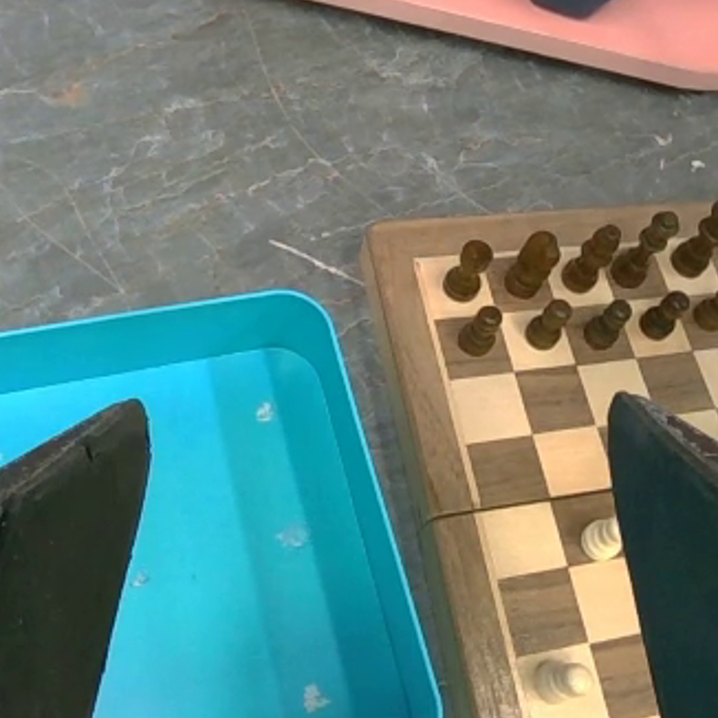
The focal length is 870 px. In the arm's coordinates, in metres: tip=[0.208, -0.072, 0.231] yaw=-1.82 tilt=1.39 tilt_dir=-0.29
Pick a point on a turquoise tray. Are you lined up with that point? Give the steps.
Turquoise tray: pixel (269, 692)
Going straight down, the gripper lands at: (288, 632)
Gap right in the image ≈ -0.006 m
Gap up in the image ≈ -0.022 m
Image right, in the arm's axes = (cos(yaw), sin(yaw)) = (cos(-1.82), sin(-1.82)) = (-0.247, -0.969)
Image up, in the arm's axes = (-sin(yaw), cos(yaw)) = (0.969, -0.247)
Move = gap right * image right + gap up * image up = -0.006 * (-0.247, -0.969) + (-0.022) * (0.969, -0.247) = (-0.020, 0.011) m
Goal = tip + move = (0.208, -0.072) + (-0.020, 0.011) = (0.188, -0.061) m
Distance to move = sqrt((-0.020)^2 + 0.011^2) = 0.023 m
Lined up (within 0.02 m)? 0.023 >= 0.02, so no
